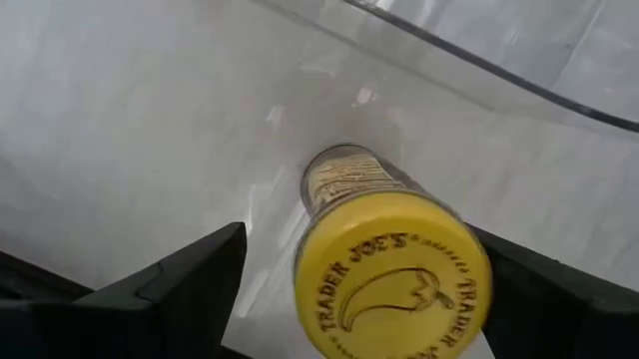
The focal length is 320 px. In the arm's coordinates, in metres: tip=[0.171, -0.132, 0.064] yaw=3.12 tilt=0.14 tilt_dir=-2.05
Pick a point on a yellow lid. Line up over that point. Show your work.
Yellow lid: at (393, 270)
Spot straight below the gripper: (351, 238)
Offset right in the image ≈ 0.005 m
Offset up in the image ≈ 0.005 m (measured parallel to the ground, though from here the point appears below the landing spot)
Image right, in the arm's axes = (cos(yaw), sin(yaw)) = (cos(3.12), sin(3.12)) = (-1.000, 0.022)
Image up, in the arm's axes = (-sin(yaw), cos(yaw)) = (-0.022, -1.000)
Move = offset right * image right + offset up * image up = 0.005 * (-1.000, 0.022) + 0.005 * (-0.022, -1.000) = (-0.005, -0.005) m
New position = tip + move = (0.171, -0.132) + (-0.005, -0.005) = (0.166, -0.137) m
Distance to move = sqrt((-0.005)^2 + (-0.005)^2) = 0.007 m
Lined up before moving (within 0.02 m)? 0.007 < 0.02, so yes
